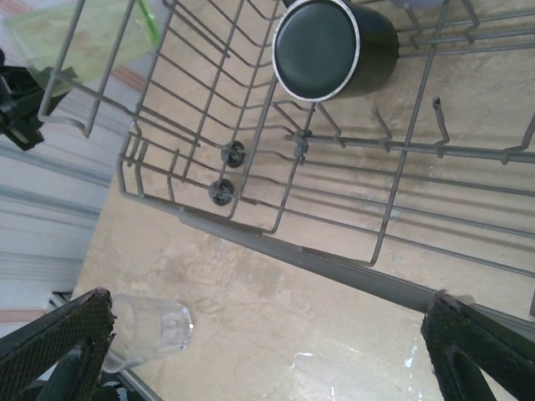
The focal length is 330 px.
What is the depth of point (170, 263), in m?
0.48
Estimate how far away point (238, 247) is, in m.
0.41
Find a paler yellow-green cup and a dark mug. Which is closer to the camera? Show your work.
Paler yellow-green cup: at (103, 21), depth ~ 29.7 cm
Dark mug: at (335, 46), depth ~ 25.1 cm
Depths: 25.1 < 29.7
Answer: dark mug
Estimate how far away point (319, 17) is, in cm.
25.1
